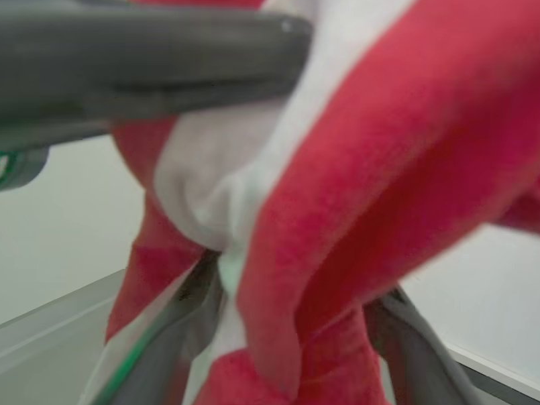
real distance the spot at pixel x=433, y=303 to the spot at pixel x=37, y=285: 74.4 cm
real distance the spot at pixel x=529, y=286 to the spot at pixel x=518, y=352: 13.7 cm
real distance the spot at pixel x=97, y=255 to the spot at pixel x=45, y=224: 11.3 cm
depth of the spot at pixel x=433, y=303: 60.5 cm
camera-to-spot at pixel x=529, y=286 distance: 47.5 cm
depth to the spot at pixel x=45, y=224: 58.6 cm
